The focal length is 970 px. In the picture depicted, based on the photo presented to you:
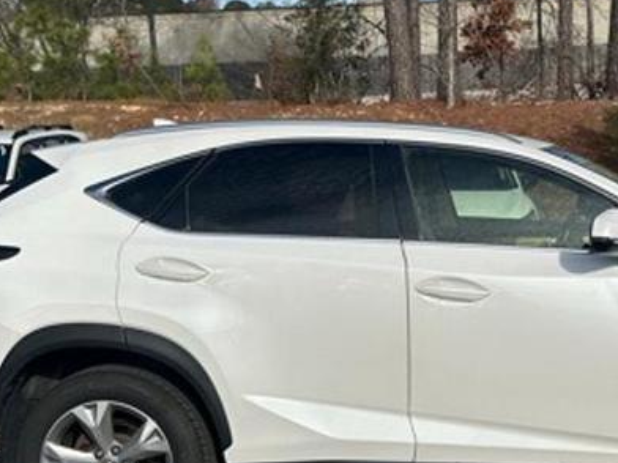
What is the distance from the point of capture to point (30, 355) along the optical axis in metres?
3.99

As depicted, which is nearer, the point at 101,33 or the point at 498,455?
the point at 498,455

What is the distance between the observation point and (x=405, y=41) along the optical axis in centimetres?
1843

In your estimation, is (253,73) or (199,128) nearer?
(199,128)

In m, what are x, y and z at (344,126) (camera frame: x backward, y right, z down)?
(-4.08, 0.16, -0.43)

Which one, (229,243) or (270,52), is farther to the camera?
(270,52)

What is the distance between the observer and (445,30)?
62.1 feet

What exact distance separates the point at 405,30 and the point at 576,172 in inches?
596

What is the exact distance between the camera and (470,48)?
1170 inches

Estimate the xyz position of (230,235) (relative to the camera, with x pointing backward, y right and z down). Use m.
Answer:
(-3.93, -0.30, 0.02)

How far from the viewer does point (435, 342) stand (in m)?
3.66

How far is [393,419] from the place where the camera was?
3751mm

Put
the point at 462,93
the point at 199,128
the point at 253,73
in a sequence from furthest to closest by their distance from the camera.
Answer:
the point at 253,73, the point at 462,93, the point at 199,128

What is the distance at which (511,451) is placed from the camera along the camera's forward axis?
3652mm

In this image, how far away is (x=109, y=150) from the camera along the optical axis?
4241 mm

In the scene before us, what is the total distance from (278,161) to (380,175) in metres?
0.43

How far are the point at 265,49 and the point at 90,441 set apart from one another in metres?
23.8

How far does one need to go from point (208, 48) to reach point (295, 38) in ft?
11.1

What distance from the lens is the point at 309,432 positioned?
381 centimetres

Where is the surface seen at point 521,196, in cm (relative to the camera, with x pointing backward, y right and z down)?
(-378, 84, -14)

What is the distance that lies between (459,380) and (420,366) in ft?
0.53

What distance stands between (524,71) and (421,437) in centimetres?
2841

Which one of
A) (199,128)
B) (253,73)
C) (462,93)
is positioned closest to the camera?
(199,128)
